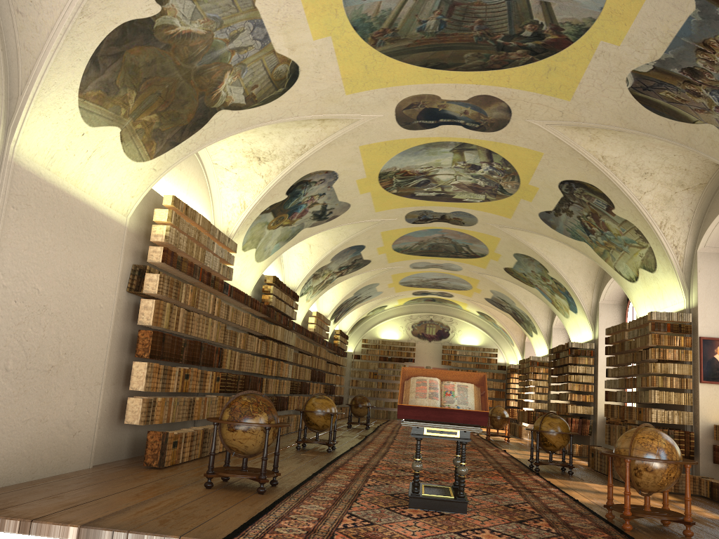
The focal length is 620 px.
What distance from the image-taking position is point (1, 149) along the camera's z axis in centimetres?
765

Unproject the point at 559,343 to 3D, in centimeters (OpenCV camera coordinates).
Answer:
(936, 289, 2918)

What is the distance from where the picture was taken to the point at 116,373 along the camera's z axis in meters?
10.9

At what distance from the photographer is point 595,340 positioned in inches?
859

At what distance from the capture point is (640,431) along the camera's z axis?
8776 mm

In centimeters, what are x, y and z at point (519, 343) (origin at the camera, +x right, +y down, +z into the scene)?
(960, 369, 3723)

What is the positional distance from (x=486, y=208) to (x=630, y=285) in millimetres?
4723

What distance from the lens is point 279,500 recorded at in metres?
8.41

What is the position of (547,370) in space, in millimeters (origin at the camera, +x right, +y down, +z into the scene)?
(8752, 4115, 29008)

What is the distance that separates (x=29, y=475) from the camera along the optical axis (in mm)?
8469

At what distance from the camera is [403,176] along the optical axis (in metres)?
17.0

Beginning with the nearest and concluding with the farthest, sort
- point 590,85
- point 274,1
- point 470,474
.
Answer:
point 274,1 < point 590,85 < point 470,474

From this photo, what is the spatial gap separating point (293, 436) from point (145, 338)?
9.82 meters

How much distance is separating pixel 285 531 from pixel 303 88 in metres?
7.86

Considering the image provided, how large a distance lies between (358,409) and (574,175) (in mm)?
15118

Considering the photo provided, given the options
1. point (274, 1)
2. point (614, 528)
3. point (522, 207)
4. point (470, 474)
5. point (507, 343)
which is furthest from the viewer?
point (507, 343)

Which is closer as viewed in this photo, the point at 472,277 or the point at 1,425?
the point at 1,425

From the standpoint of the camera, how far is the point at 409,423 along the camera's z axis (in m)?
8.66

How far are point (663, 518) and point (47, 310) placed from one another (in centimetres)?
882

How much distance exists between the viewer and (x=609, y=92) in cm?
1084

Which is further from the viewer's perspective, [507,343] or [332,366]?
[507,343]

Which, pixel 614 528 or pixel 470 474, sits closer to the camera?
pixel 614 528

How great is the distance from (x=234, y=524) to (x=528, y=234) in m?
15.8
